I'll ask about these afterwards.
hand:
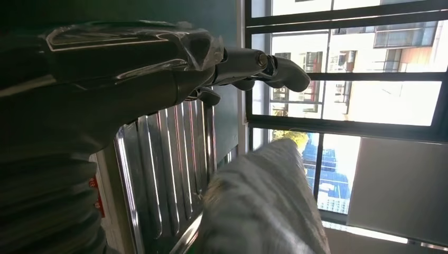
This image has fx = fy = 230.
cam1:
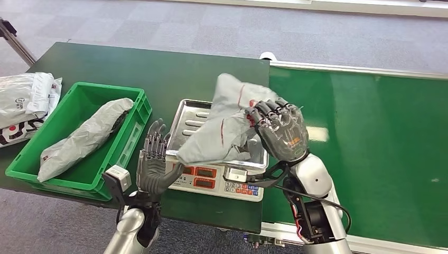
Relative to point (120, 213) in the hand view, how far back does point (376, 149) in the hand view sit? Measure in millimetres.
about 1193 millimeters

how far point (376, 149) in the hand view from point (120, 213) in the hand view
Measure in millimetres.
about 1621 millimeters

